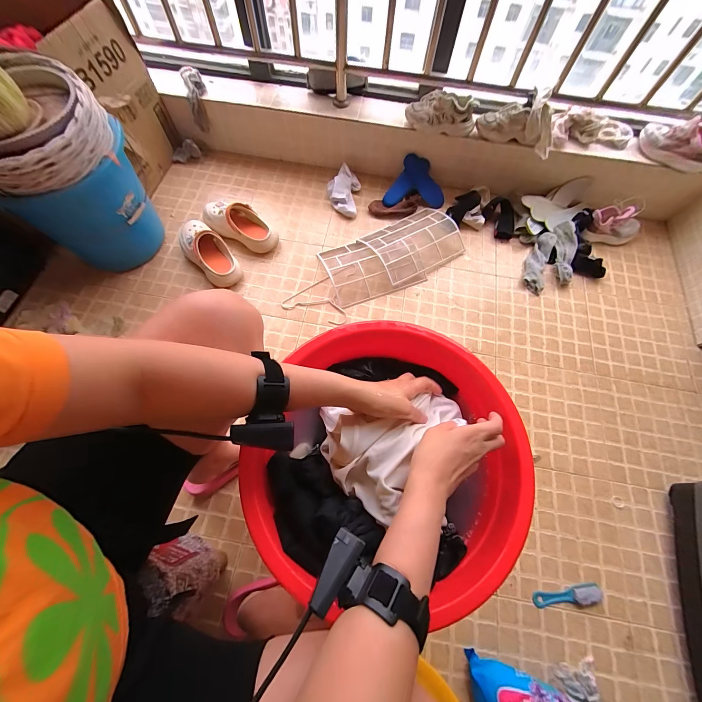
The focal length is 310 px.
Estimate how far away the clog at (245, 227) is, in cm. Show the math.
Edges: (205, 205), (278, 244)
True size parallel to the image plane ≈ 28.0 cm
Size in the image = √((278 - 205)² + (244 - 205)²) = 83 px
Distance = focal length · true size / size in the image = 310 · 28.0 / 83 = 104.6 cm
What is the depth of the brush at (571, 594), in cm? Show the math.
Edges: (532, 602), (603, 594)
True size parallel to the image plane ≈ 16.1 cm
Size in the image = √((603 - 532)² + (602 - 594)²) = 71 px
Distance = focal length · true size / size in the image = 310 · 16.1 / 71 = 70.3 cm
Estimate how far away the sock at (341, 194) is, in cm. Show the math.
Edges: (347, 164), (340, 213)
True size parallel to the image plane ≈ 18.6 cm
Size in the image = √((347 - 340)² + (213 - 164)²) = 49 px
Distance = focal length · true size / size in the image = 310 · 18.6 / 49 = 117.7 cm
